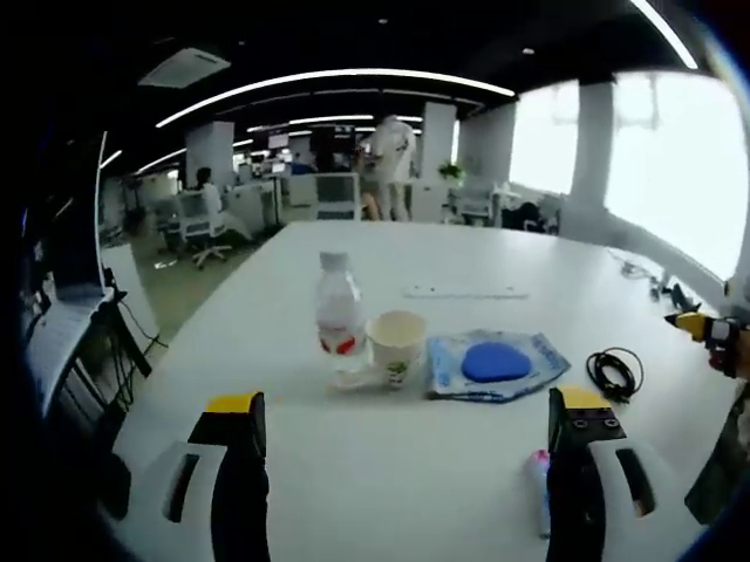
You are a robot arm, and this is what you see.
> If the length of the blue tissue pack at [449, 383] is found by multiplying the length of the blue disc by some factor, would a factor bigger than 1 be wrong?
no
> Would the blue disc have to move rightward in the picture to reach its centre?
no
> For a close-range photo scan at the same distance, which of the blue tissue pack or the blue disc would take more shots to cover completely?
the blue tissue pack
